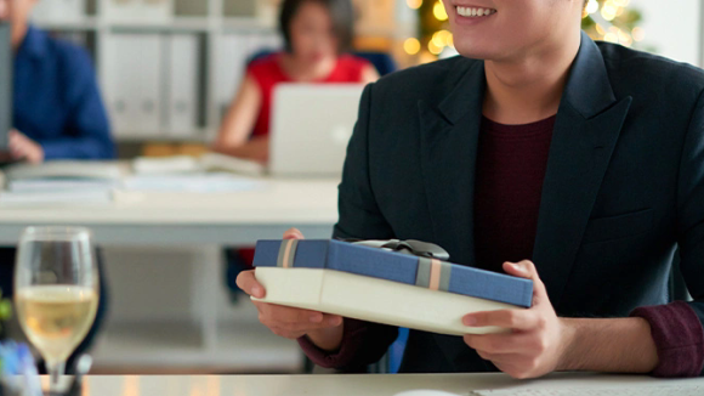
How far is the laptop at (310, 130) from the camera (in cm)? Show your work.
Opposite edges: (271, 118), (357, 118)
Physical size ≈ 24.0 cm
Size in the image = 357 - 271 = 86 px
Focal length ≈ 950 px
Distance from the camera = focal length × physical size / size in the image = 950 × 24.0 / 86 = 265.1 cm
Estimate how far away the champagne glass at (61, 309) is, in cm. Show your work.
Opposite edges: (56, 226), (56, 393)
Physical size ≈ 13.7 cm
Size in the image = 393 - 226 = 167 px
Distance from the camera = focal length × physical size / size in the image = 950 × 13.7 / 167 = 77.9 cm
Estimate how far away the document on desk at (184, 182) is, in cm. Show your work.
Opposite edges: (123, 184), (262, 181)
Physical size ≈ 35.2 cm
Size in the image = √((262 - 123)² + (184 - 181)²) = 139 px
Distance from the camera = focal length × physical size / size in the image = 950 × 35.2 / 139 = 240.6 cm
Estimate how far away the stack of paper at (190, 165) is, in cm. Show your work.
Opposite edges: (132, 164), (262, 166)
Physical size ≈ 37.8 cm
Size in the image = √((262 - 132)² + (166 - 164)²) = 130 px
Distance from the camera = focal length × physical size / size in the image = 950 × 37.8 / 130 = 276.2 cm
